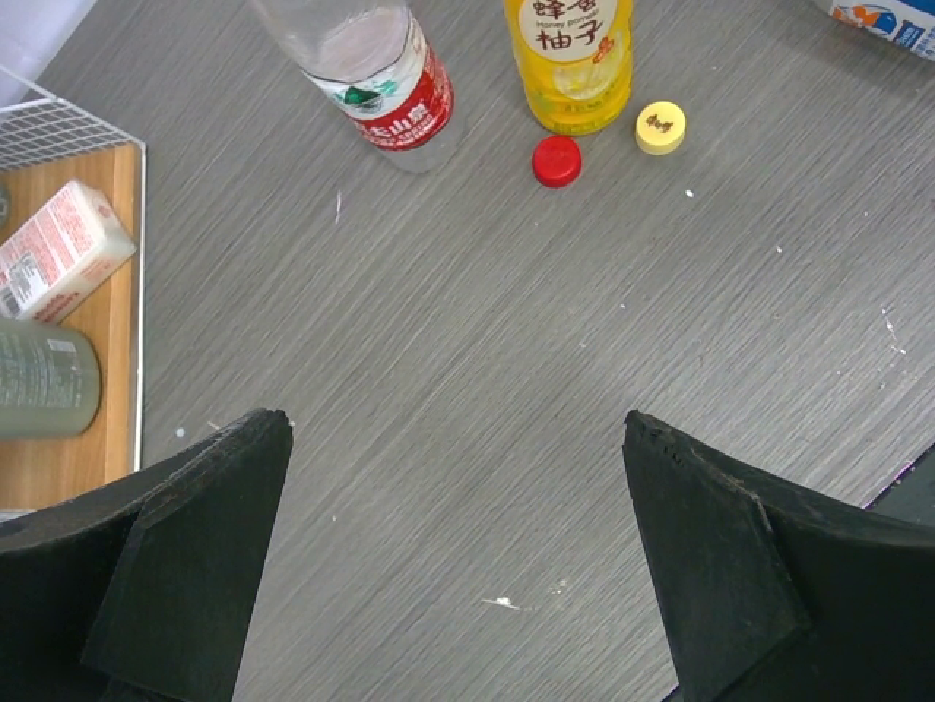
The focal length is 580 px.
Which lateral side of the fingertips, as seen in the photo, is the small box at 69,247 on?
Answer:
Left
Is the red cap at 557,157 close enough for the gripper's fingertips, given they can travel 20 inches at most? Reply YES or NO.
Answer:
YES
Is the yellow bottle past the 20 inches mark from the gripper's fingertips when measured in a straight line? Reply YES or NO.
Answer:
NO
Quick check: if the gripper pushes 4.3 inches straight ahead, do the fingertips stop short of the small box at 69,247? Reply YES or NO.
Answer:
YES
